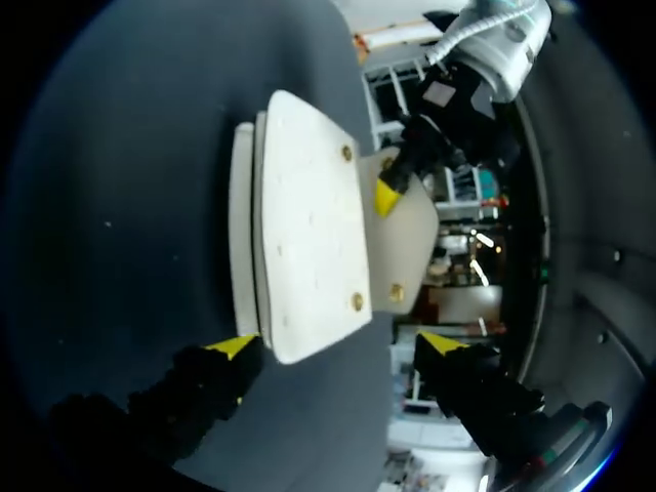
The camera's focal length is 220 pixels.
Pixel column 464, row 338 appears at a camera distance of 2.67 meters.
Between pixel column 463, row 191 and pixel column 279, row 137, the greater distance from the camera belongs to pixel column 463, row 191.
Of pixel column 504, row 355 and pixel column 486, row 263, the lower depth value goes to pixel column 504, row 355.
The estimated depth of pixel column 173, row 166 from the camera is 0.11 meters.
From the viewpoint of this photo, pixel column 489, row 178 is 2.06 meters away.
